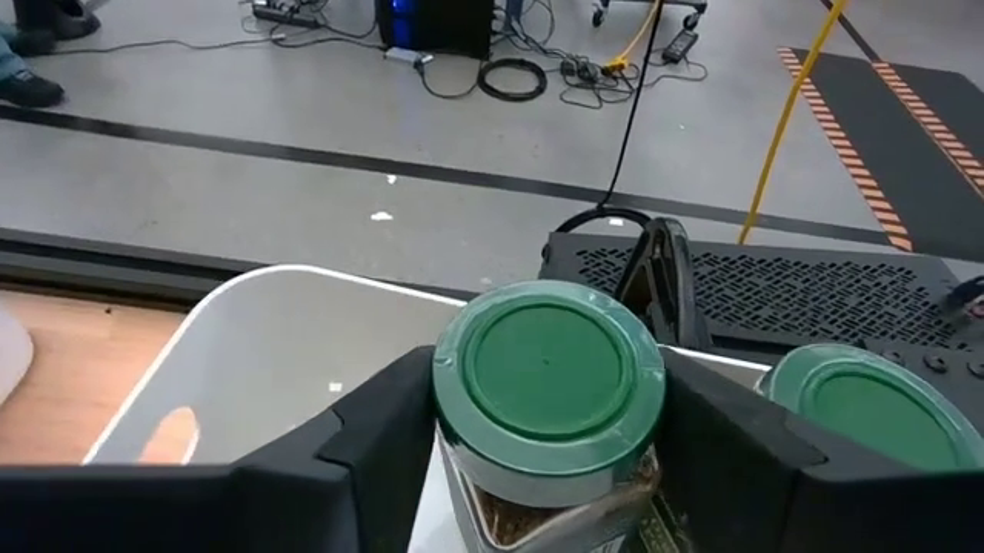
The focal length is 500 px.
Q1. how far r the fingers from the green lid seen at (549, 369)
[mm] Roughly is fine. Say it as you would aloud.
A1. seventeen millimetres

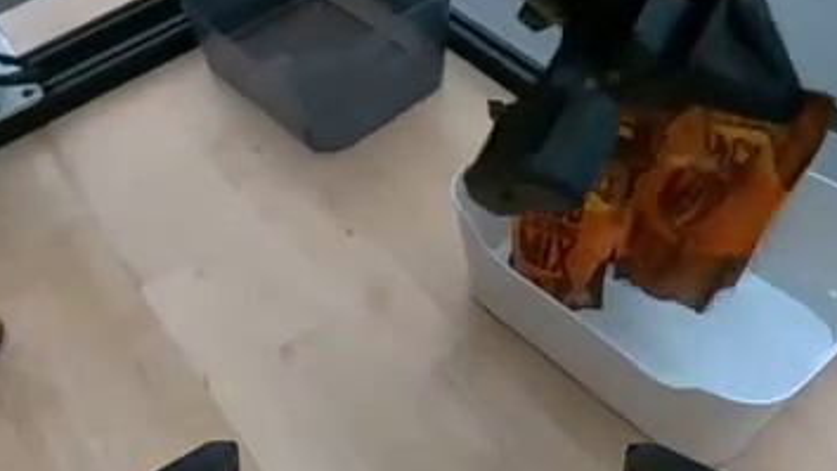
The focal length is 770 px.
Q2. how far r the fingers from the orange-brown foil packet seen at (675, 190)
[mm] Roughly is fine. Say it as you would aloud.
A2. two hundred ninety-one millimetres

